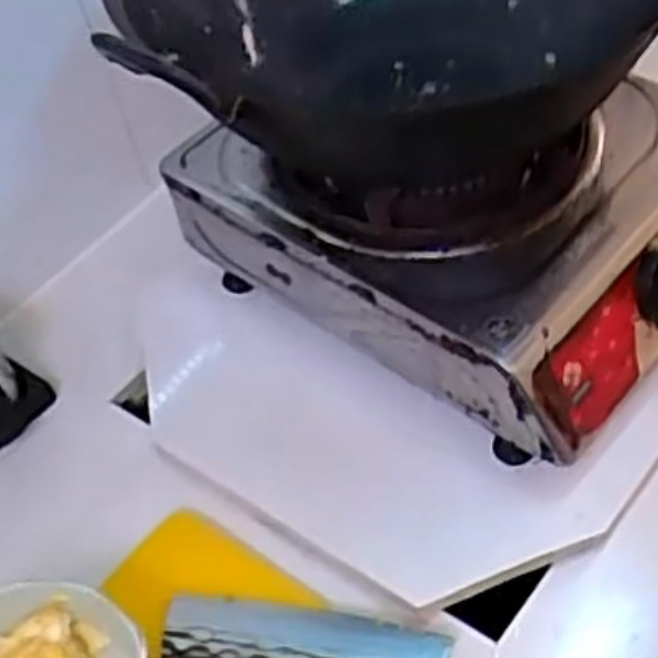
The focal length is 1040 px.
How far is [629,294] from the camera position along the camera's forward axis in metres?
0.672

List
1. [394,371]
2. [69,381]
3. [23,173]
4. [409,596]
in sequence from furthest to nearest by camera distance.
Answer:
[23,173] > [69,381] > [394,371] > [409,596]

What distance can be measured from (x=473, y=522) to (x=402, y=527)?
0.155ft

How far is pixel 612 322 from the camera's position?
0.669 meters

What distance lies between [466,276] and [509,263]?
3.1cm

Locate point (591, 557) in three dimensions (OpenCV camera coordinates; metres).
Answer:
(0.172, 0.150, 0.661)

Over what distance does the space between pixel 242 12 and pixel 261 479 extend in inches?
12.80

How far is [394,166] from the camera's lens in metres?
0.610

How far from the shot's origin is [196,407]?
0.780 metres

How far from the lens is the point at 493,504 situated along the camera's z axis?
0.681 metres

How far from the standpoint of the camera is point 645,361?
0.707m

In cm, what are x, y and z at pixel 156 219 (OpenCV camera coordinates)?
(-13.8, -8.9, 87.5)

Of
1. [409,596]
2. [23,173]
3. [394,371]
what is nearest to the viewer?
[409,596]

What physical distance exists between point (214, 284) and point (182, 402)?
10.7cm

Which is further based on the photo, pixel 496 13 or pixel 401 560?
pixel 496 13

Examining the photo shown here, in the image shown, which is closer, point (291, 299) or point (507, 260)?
point (507, 260)

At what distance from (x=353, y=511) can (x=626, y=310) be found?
0.227 metres

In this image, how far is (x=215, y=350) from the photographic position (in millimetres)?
812

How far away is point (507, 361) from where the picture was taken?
2.050 ft

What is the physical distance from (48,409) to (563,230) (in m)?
0.403

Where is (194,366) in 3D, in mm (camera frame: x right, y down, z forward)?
(-101, 29, 808)

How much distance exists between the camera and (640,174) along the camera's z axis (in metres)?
0.727

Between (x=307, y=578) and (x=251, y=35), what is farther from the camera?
(x=251, y=35)
